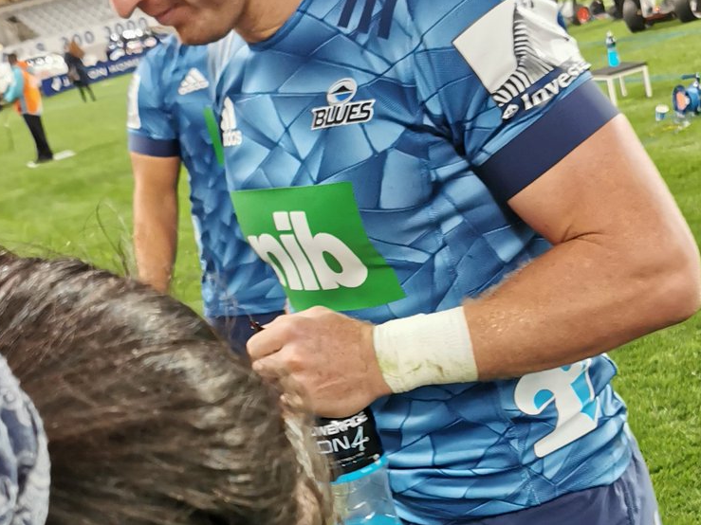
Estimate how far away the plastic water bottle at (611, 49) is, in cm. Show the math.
Edges: (609, 31), (614, 67)
Actual span ≈ 33.7 cm
Apparent span = √((614 − 609)² + (67 − 31)²) = 36 px
Focal length ≈ 1020 px
Depth = focal length × actual span / apparent span = 1020 × 33.7 / 36 = 954.8 cm
